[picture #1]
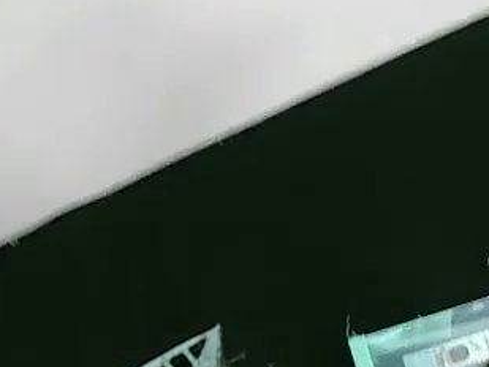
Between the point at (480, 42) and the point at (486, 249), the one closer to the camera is the point at (486, 249).
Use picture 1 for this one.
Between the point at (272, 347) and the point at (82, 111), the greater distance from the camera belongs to the point at (82, 111).
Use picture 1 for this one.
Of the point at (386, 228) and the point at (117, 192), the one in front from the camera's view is the point at (386, 228).
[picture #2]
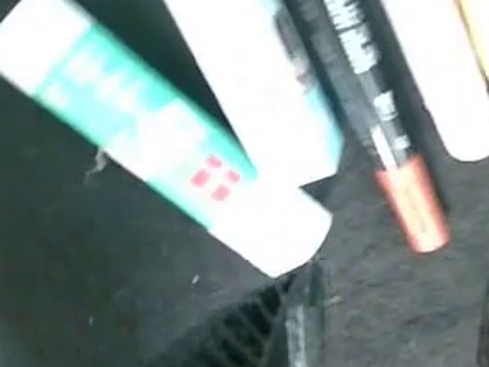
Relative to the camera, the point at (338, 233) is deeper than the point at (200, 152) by 1 inch.
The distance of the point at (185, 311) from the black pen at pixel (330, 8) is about 4 inches.
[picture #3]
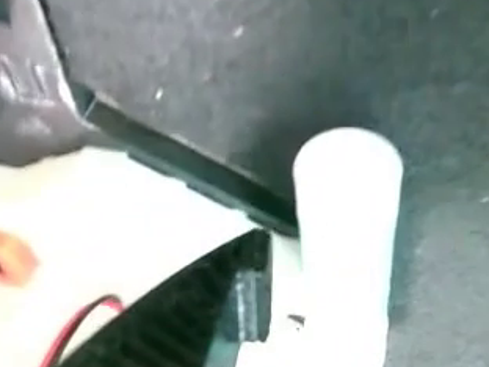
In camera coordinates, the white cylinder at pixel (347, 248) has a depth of 6 inches.
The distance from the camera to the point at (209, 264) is 5 inches.
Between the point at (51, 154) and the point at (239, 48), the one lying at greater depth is the point at (51, 154).
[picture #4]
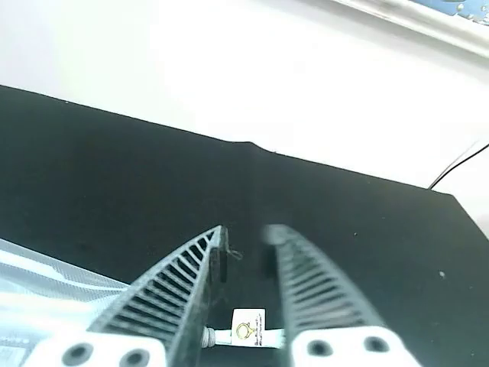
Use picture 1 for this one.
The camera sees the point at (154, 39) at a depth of 21 inches.
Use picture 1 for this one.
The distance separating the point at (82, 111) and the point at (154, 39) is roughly 3 inches.
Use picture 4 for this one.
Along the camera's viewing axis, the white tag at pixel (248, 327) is 11 inches out.
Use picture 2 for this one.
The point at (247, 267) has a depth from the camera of 8 inches.
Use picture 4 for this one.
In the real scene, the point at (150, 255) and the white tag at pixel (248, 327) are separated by 5 inches, point to point.
